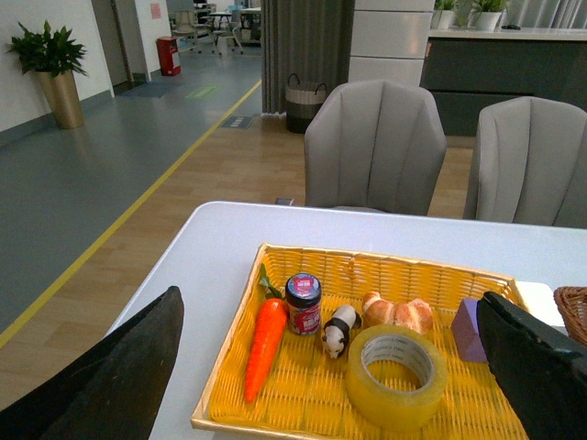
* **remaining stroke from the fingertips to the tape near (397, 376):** 0.225 m
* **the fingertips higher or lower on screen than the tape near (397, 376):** higher
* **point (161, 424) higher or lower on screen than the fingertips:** lower
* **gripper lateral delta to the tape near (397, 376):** right: 0.124 m
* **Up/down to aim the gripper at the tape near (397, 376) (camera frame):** down
